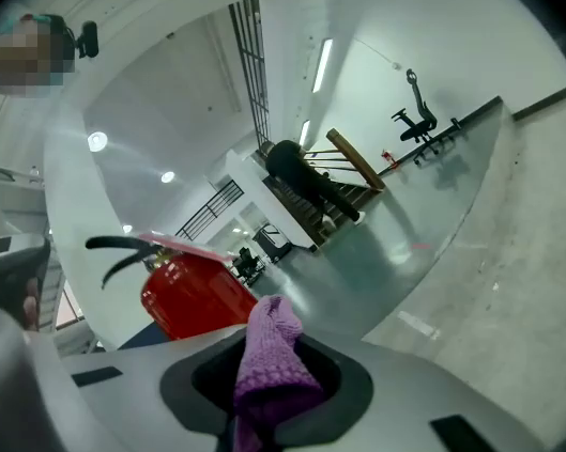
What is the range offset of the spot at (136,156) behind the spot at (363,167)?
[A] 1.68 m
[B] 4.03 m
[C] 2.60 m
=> A
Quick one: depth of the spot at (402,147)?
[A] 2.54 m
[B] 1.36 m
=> A
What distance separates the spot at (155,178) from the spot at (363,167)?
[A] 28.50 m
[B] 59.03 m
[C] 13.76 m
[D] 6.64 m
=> D
